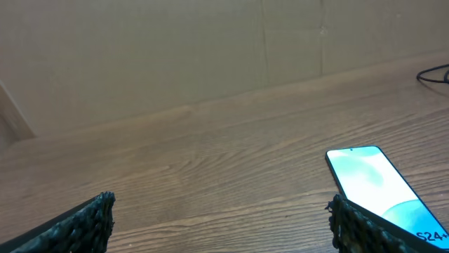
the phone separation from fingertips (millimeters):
260
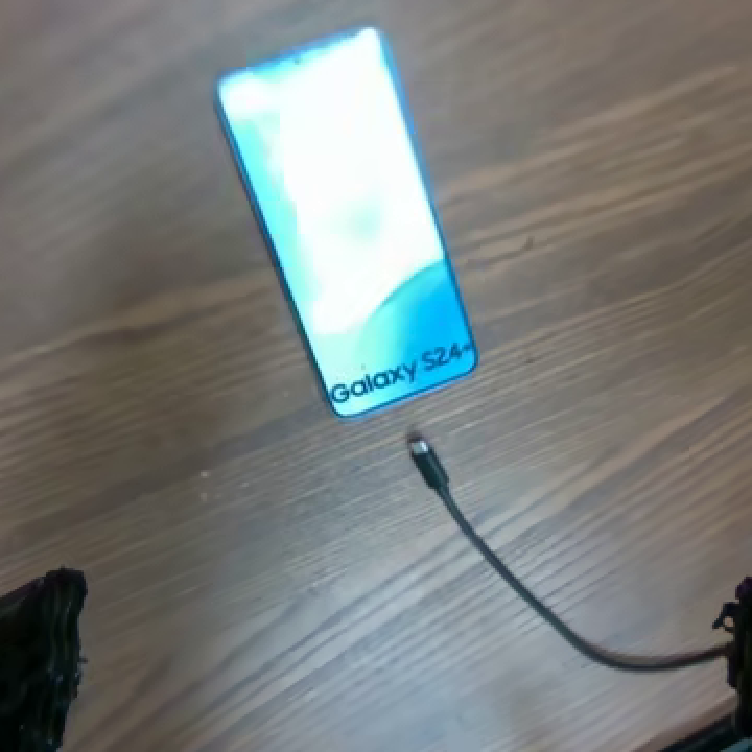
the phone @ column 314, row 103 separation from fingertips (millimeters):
242
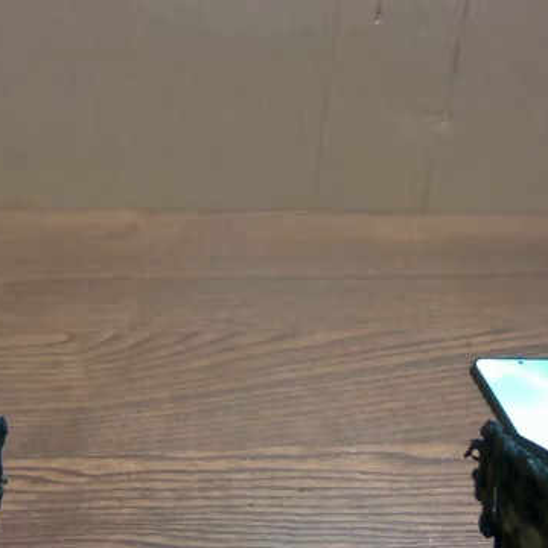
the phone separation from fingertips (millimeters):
327
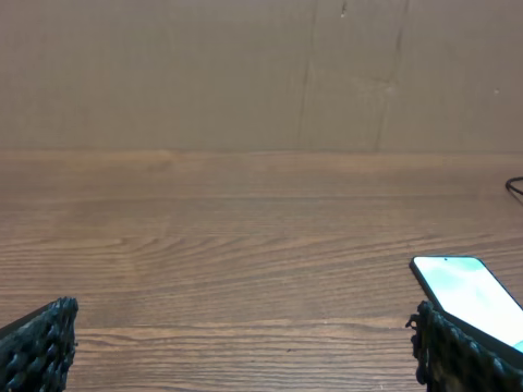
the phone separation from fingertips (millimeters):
327
